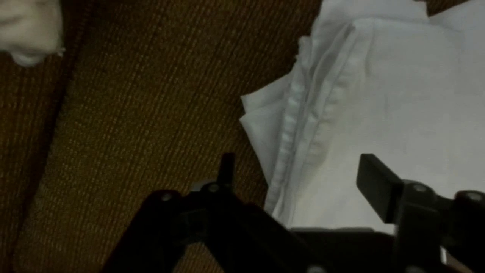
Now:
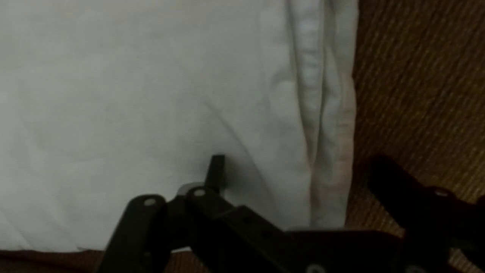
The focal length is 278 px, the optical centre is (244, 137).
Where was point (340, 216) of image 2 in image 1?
hidden
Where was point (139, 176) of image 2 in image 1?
hidden
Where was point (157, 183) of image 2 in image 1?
hidden
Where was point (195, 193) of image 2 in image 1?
on the gripper
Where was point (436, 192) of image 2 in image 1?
on the gripper
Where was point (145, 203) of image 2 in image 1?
on the gripper
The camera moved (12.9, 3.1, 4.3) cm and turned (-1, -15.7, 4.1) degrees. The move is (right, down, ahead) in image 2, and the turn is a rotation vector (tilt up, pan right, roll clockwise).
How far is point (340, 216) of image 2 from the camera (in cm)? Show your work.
In image 1: hidden, so can't triangulate
Estimated depth ≈ 15.4 cm
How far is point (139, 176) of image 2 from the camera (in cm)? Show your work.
In image 1: hidden, so can't triangulate
Estimated depth ≈ 16.8 cm
